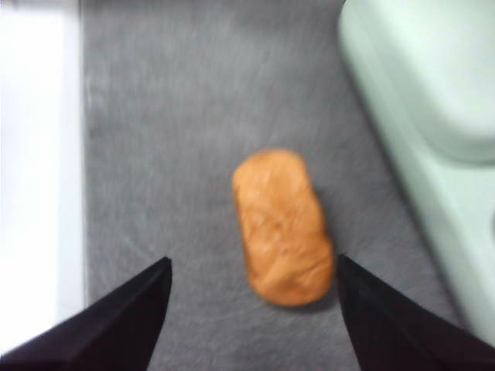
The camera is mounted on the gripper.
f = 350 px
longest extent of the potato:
0.088 m.
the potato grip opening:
0.045 m.
